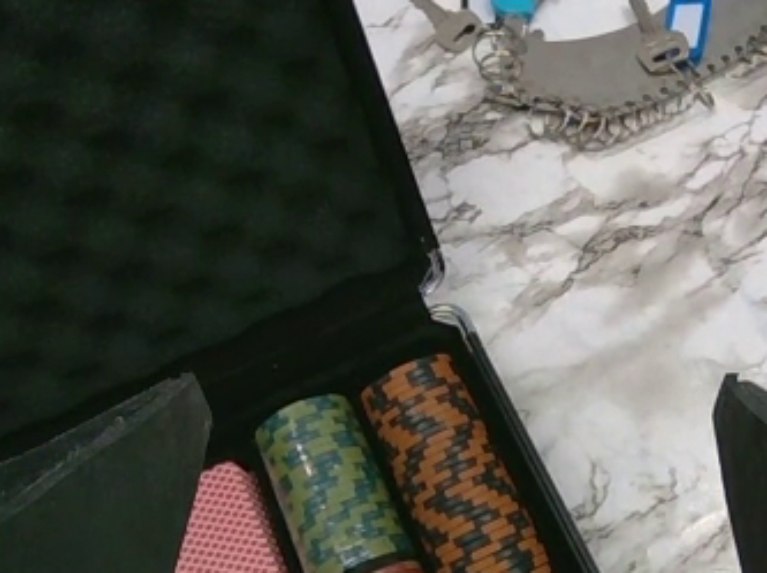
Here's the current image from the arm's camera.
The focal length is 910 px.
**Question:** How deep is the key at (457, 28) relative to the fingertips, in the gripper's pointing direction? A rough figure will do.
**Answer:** About 13 in.

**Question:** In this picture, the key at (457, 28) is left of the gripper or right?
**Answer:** Left.

